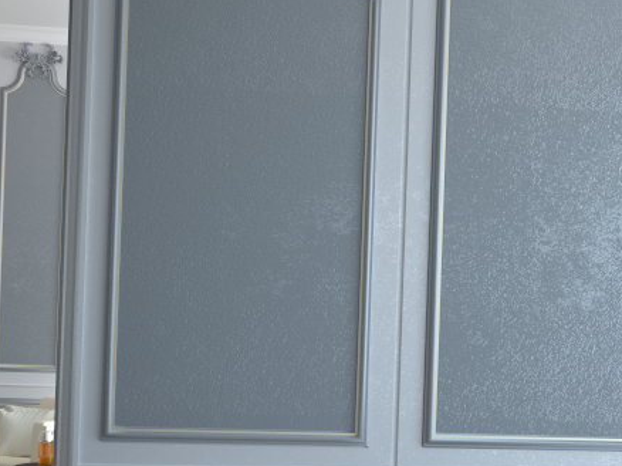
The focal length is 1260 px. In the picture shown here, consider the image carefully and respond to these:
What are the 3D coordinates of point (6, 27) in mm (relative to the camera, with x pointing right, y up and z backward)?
(-1762, 1183, -7364)

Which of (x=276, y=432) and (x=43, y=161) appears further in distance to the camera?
(x=43, y=161)

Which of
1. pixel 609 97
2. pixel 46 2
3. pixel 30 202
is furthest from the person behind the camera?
pixel 30 202

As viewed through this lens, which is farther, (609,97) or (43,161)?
(43,161)

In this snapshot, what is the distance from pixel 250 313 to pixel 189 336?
0.20m

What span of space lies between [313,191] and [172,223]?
0.45 m

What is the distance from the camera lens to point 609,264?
4054mm

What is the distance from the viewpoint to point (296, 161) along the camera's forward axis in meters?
3.93

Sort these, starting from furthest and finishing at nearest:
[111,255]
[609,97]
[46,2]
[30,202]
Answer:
[30,202]
[46,2]
[609,97]
[111,255]

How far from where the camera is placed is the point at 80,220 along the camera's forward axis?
3832mm

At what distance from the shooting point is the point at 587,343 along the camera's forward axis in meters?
4.03

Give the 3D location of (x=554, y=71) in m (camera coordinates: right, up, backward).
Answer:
(0.78, 0.51, -4.06)

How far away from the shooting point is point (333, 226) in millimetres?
3937

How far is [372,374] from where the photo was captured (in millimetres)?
3927

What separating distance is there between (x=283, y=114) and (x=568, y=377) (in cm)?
123

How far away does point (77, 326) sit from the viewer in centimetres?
381

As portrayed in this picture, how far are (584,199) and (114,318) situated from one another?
154cm

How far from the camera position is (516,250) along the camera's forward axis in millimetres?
4013

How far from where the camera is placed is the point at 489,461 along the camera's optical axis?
3965mm

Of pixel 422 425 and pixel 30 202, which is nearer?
pixel 422 425

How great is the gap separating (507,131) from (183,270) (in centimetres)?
112

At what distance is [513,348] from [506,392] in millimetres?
142

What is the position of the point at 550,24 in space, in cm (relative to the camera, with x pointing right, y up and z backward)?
(77, 66, -407)
